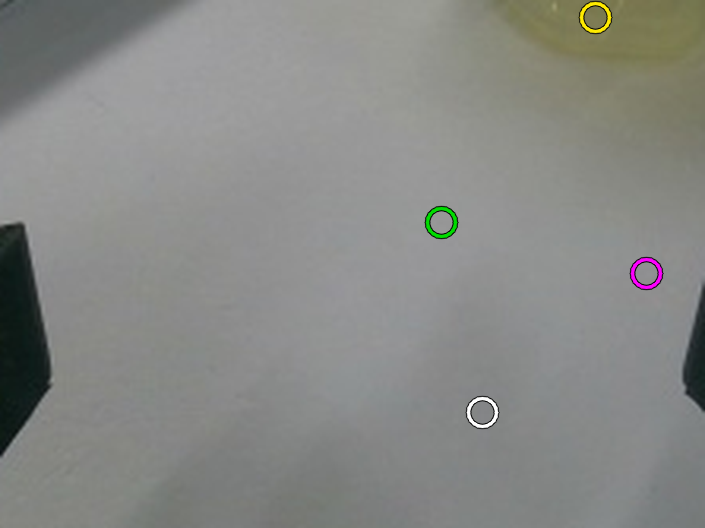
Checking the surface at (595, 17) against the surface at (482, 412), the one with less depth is the surface at (482, 412).
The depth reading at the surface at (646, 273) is 166 mm.
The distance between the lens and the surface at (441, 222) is 171 mm.
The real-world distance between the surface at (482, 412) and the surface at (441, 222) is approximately 49 mm.
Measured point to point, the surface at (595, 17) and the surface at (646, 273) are 95 mm apart.
